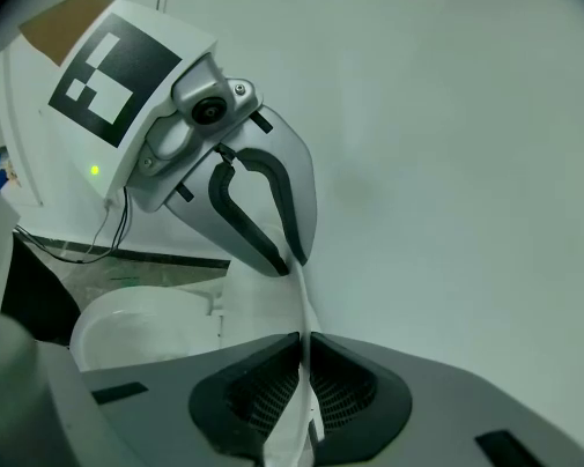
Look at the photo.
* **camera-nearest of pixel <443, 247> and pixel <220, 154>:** Pixel <220, 154>
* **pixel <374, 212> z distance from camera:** 50 cm
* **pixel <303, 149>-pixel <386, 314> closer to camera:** Pixel <303, 149>
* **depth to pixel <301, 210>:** 12 cm
